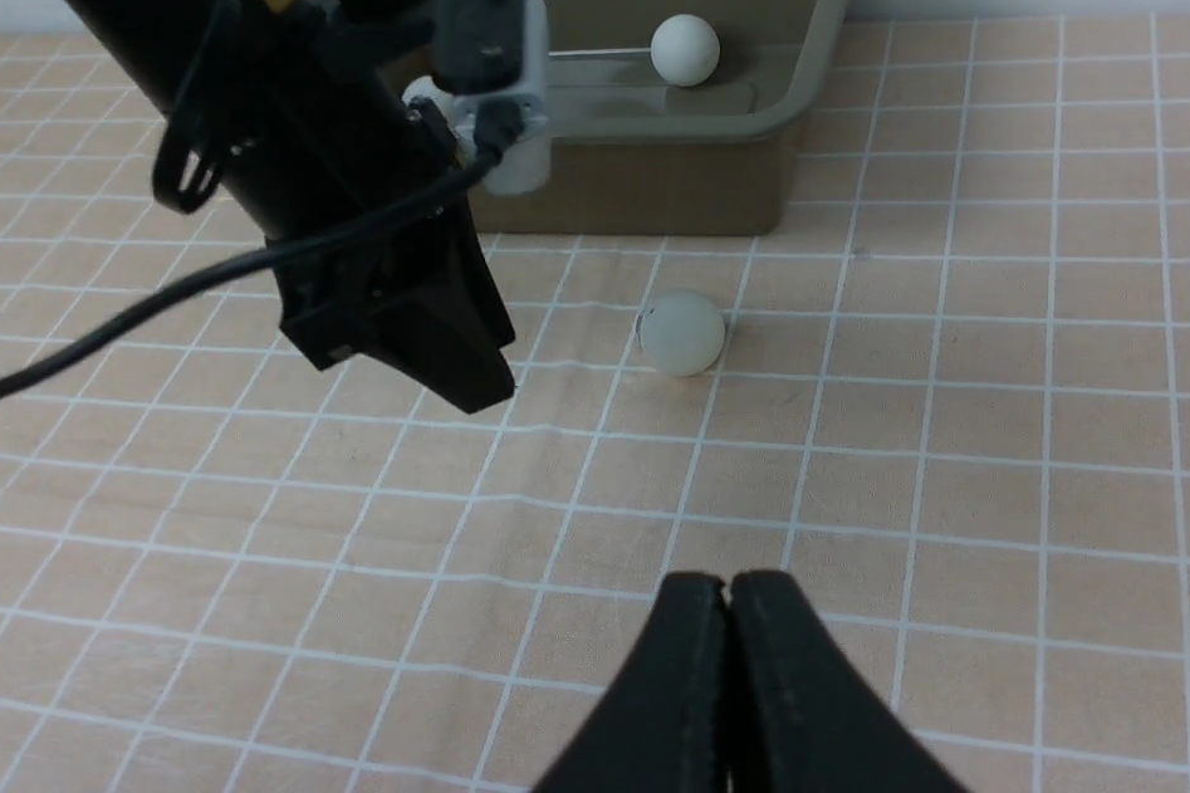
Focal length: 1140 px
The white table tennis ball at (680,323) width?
Best guess: 3.9 cm.
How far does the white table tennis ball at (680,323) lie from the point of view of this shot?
Somewhere near 50.1 cm.
